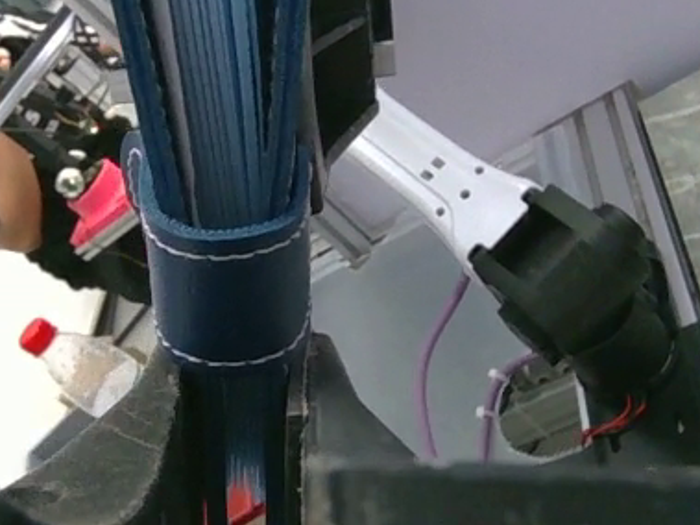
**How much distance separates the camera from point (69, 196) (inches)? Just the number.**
54.9

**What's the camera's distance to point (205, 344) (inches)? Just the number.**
4.4

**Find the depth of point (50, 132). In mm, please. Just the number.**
1358

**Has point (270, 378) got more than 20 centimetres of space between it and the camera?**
no

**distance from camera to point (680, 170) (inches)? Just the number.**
24.7

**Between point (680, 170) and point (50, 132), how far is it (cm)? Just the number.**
107.6

